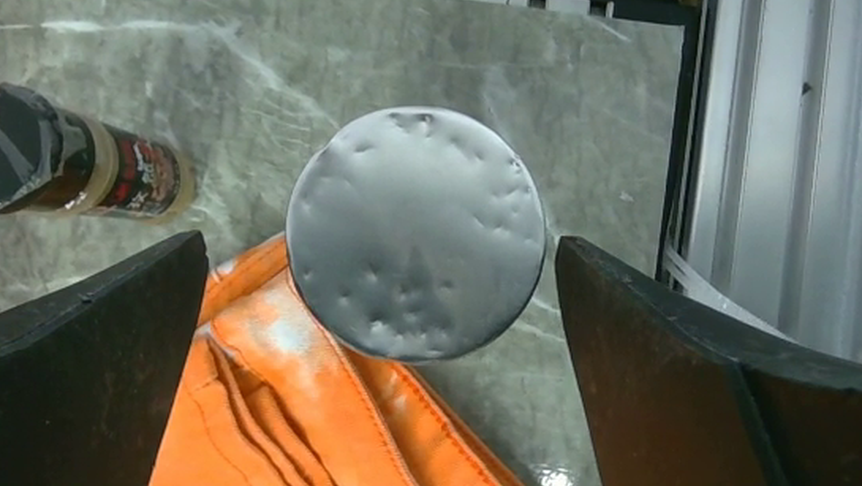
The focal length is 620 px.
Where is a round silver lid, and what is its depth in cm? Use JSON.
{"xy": [415, 230], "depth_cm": 13.1}
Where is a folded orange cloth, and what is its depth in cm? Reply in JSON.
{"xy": [293, 464], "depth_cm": 24.3}
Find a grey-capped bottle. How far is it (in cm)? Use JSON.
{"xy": [56, 167], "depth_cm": 19.4}
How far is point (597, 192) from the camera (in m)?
0.279
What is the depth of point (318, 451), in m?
0.244
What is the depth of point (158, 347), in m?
0.122
